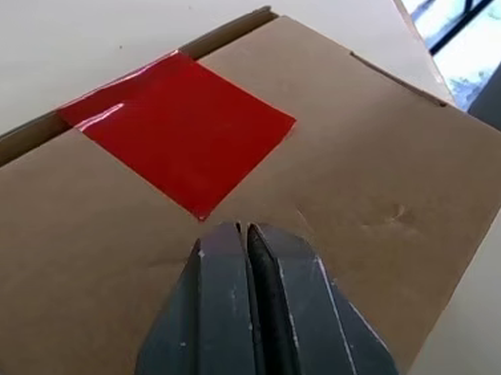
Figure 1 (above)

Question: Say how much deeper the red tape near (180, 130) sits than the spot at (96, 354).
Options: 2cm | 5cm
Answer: 5cm

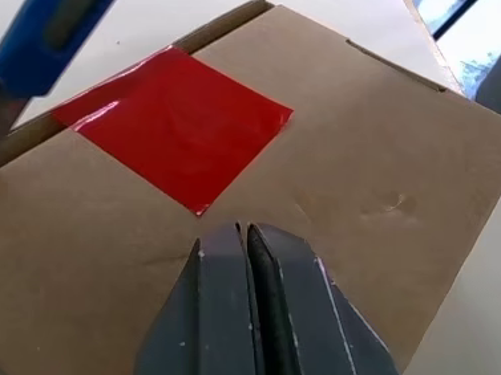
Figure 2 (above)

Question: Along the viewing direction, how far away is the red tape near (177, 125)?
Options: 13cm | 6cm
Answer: 13cm

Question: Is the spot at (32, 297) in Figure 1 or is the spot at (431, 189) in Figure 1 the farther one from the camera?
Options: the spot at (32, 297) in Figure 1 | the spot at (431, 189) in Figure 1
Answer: the spot at (431, 189) in Figure 1

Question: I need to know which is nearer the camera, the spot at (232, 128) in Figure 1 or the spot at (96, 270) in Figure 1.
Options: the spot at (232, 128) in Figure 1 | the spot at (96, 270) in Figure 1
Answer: the spot at (96, 270) in Figure 1

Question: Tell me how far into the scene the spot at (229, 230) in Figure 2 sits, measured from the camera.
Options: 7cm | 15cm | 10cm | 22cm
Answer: 10cm

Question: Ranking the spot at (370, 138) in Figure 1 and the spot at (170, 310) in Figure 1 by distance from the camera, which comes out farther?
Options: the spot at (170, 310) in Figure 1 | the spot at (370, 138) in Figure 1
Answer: the spot at (370, 138) in Figure 1

